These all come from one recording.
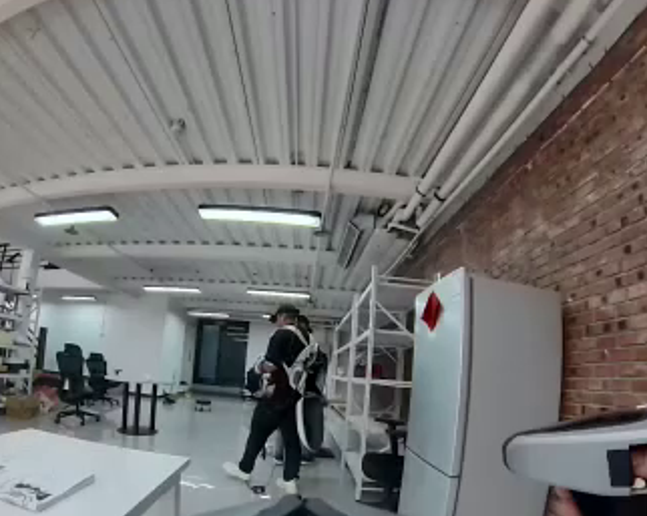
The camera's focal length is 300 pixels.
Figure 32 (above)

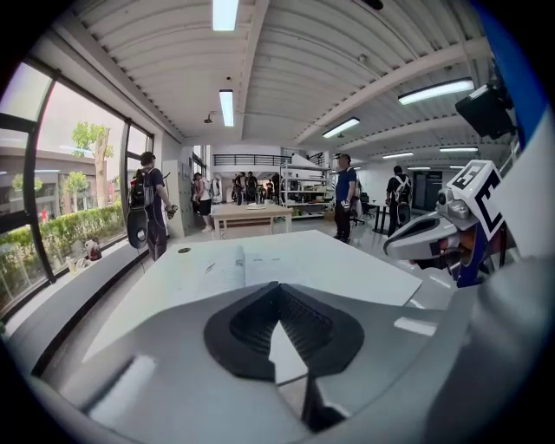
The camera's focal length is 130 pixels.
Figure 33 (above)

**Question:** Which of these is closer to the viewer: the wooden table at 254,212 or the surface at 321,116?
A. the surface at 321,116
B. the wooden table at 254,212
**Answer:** B.

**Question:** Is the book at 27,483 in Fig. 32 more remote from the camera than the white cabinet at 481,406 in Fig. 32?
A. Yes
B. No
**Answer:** B.

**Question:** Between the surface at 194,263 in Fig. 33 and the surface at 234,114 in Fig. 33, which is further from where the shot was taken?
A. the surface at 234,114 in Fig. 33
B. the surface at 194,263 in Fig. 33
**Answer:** A.

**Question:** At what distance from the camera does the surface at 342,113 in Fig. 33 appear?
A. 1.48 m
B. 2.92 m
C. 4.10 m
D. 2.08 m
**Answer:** D.

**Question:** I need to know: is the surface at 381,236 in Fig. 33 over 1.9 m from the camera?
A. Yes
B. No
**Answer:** A.

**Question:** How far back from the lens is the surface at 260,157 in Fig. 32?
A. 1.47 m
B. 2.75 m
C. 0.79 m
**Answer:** B.

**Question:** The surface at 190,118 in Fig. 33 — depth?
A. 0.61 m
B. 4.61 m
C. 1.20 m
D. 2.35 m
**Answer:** D.

